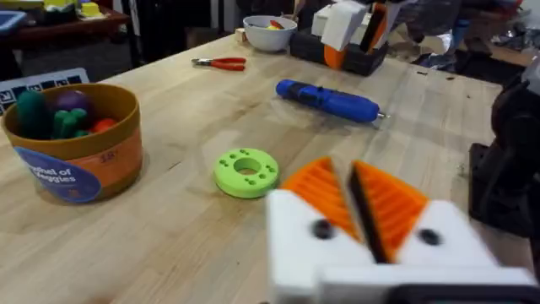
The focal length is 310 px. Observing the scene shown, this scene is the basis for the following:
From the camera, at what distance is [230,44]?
0.908 m

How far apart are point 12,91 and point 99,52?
226.1 centimetres

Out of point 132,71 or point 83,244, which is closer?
point 83,244

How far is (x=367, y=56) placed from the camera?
2.467 ft

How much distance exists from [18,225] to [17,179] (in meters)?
0.086

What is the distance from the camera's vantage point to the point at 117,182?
37.5 centimetres

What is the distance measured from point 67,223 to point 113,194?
0.058 meters

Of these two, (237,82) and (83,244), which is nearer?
(83,244)

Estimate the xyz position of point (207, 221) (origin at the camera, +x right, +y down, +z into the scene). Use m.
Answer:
(-0.072, 0.079, 0.365)

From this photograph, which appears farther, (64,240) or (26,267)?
(64,240)

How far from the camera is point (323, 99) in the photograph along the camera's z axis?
58.4 centimetres

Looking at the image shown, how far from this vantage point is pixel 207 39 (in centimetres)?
254.9

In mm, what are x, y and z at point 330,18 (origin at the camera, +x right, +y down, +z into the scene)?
(84, -184, 414)

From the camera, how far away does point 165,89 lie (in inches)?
25.12

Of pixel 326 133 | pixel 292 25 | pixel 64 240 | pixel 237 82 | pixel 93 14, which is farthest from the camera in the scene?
pixel 93 14

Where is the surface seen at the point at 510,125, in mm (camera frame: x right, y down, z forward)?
(280, -34, 355)

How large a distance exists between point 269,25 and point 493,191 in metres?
0.715

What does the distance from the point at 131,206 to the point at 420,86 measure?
70.2 cm

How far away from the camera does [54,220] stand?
13.78 inches

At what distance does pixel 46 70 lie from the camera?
2.792 metres

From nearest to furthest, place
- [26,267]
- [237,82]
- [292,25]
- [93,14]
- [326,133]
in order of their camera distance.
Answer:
1. [26,267]
2. [326,133]
3. [237,82]
4. [292,25]
5. [93,14]

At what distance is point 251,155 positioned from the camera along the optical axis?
1.444 feet

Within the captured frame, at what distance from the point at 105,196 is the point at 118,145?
72 mm
